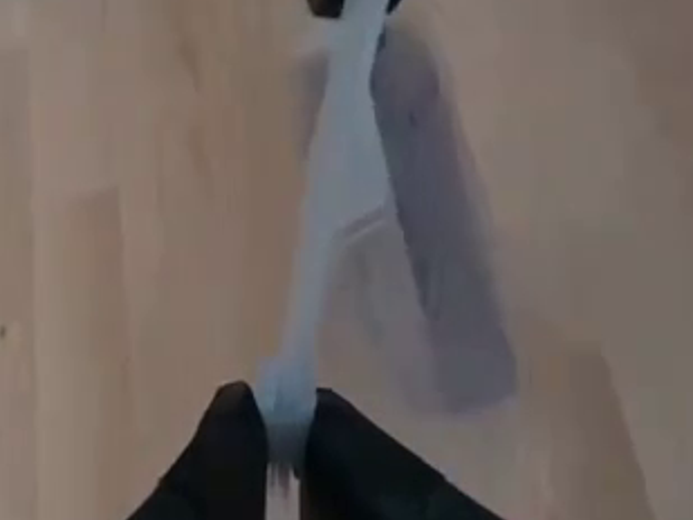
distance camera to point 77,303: 288 mm.
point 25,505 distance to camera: 261 mm.
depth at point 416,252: 281 mm.
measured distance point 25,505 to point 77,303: 83 mm.
